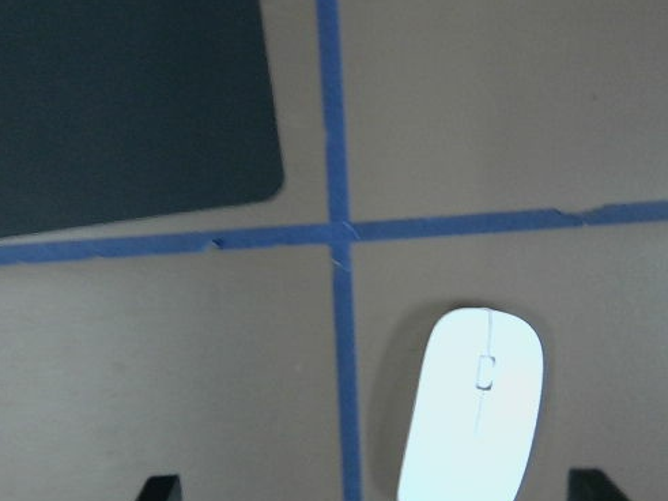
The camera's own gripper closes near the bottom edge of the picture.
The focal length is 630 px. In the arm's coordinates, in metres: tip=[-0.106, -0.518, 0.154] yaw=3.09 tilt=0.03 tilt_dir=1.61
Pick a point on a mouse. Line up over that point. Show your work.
Mouse: pixel (482, 366)
Where the gripper would land: (348, 340)
Offset right in the picture: about 0.063 m
Offset up in the picture: about -0.011 m
Picture right, in the arm's axes = (cos(yaw), sin(yaw)) = (cos(3.09), sin(3.09)) = (-0.999, 0.052)
Picture up, in the arm's axes = (-sin(yaw), cos(yaw)) = (-0.052, -0.999)
Move = offset right * picture right + offset up * picture up = 0.063 * (-0.999, 0.052) + (-0.011) * (-0.052, -0.999) = (-0.062, 0.014) m
Goal = tip + move = (-0.106, -0.518) + (-0.062, 0.014) = (-0.168, -0.504) m
Distance to move = sqrt((-0.062)^2 + 0.014^2) = 0.064 m
Lined up before the move (within 0.02 m)? 0.064 >= 0.02, so no
